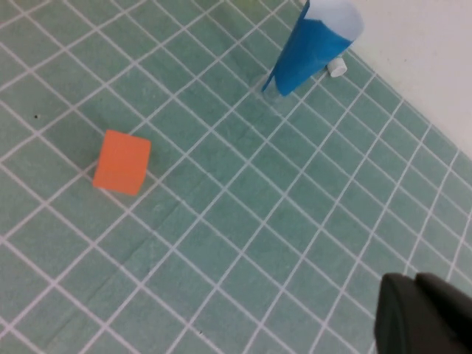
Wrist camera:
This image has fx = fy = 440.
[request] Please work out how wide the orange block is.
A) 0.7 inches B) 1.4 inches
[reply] B)
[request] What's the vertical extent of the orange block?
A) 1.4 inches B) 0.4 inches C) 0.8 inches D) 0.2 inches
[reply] A)
